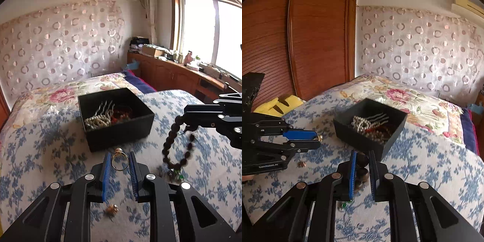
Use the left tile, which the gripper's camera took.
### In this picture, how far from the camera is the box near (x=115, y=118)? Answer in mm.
247 mm

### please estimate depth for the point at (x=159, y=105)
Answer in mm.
336 mm

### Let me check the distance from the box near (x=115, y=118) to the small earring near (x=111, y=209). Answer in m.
0.177 m

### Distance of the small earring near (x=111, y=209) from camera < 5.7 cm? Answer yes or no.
No

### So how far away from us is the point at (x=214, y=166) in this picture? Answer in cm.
16.9 cm

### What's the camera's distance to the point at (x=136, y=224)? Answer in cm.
10.7 cm

